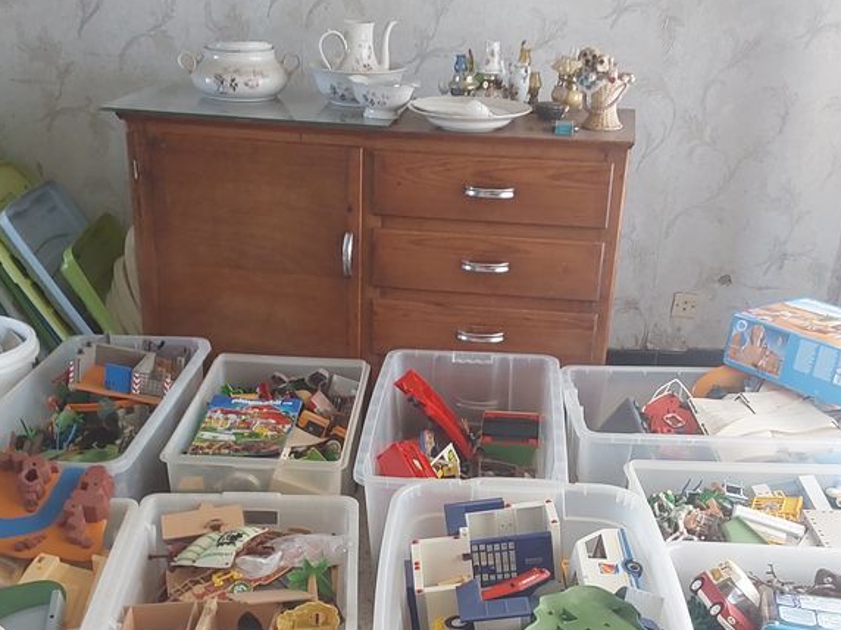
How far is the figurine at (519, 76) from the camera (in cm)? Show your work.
Edges: (522, 42), (529, 104)
Actual size ≈ 16.9 cm
Size in pixels = √((529 - 522)² + (104 - 42)²) = 62 px
Focal length ≈ 1190 px
Distance from the camera = focal length × actual size / size in pixels = 1190 × 16.9 / 62 = 324.4 cm
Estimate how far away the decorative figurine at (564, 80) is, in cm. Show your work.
Edges: (567, 55), (567, 111)
Actual size ≈ 15.1 cm
Size in pixels = 111 - 55 = 56 px
Distance from the camera = focal length × actual size / size in pixels = 1190 × 15.1 / 56 = 320.9 cm
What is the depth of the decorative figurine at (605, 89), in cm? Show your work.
Edges: (600, 51), (600, 131)
Actual size ≈ 20.0 cm
Size in pixels = 131 - 51 = 80 px
Distance from the camera = focal length × actual size / size in pixels = 1190 × 20.0 / 80 = 297.5 cm
